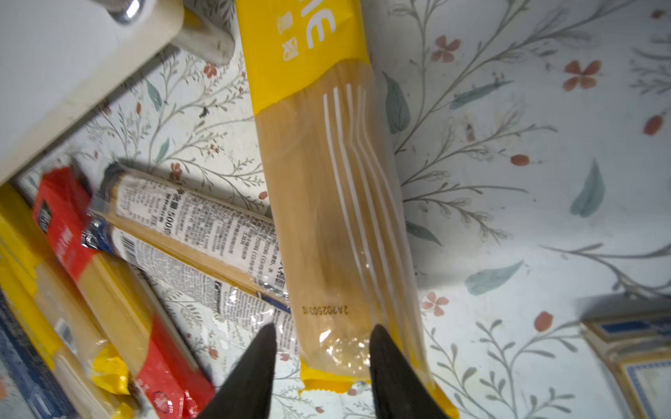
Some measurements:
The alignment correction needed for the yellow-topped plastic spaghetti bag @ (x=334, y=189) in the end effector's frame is 0.6 cm right and 4.5 cm up.
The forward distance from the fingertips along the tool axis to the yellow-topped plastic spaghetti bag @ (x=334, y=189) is 3.6 cm.
